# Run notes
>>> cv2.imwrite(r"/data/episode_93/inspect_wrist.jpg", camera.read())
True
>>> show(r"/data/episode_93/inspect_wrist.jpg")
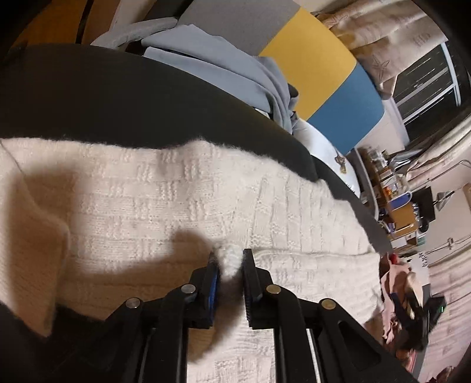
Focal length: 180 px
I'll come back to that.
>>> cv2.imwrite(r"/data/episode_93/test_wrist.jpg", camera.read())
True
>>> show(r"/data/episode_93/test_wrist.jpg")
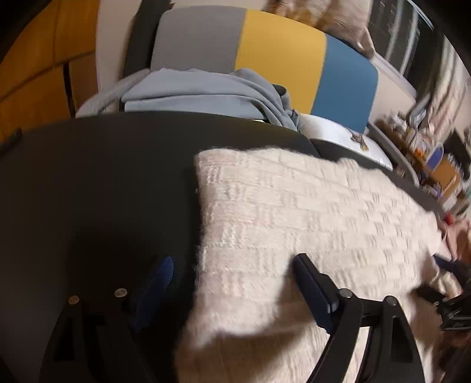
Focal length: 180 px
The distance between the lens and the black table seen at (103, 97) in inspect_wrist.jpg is 5.4 inches.
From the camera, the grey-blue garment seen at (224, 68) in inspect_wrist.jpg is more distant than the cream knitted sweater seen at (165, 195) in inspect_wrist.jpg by 11.4 inches.
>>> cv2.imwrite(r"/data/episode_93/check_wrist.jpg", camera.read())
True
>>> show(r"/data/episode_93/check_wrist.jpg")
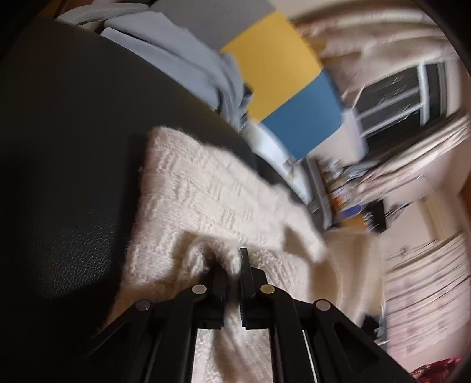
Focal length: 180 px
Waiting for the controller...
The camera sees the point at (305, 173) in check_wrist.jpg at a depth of 38.9 inches.
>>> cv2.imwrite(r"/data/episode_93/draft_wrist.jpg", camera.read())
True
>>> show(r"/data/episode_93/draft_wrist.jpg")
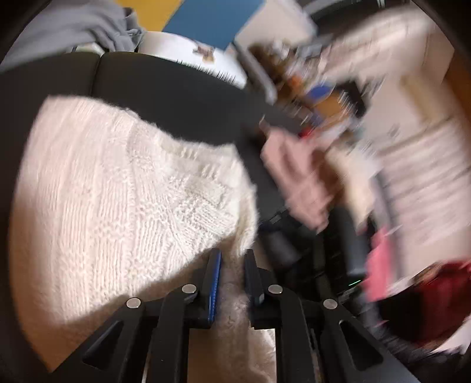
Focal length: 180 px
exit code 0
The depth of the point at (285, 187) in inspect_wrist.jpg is 7.8 inches.
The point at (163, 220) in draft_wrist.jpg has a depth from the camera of 4.2 inches.
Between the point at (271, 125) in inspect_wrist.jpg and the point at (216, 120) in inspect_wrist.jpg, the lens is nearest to the point at (216, 120) in inspect_wrist.jpg.
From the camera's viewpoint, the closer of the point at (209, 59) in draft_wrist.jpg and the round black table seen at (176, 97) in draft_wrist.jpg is the round black table seen at (176, 97) in draft_wrist.jpg.
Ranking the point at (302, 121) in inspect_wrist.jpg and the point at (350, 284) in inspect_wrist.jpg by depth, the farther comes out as the point at (302, 121) in inspect_wrist.jpg.
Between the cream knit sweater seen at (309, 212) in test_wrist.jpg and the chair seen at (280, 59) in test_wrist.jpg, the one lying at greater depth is the chair.
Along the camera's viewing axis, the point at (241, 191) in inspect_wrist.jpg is 6.2 inches out.
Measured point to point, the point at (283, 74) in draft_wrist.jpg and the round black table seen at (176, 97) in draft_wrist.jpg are 41.8 inches apart.
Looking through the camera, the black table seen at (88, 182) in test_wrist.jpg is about 5.9 inches away.
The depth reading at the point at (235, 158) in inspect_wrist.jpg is 6.5 inches.
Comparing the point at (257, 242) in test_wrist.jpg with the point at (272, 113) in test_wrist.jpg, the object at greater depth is the point at (272, 113) in test_wrist.jpg.
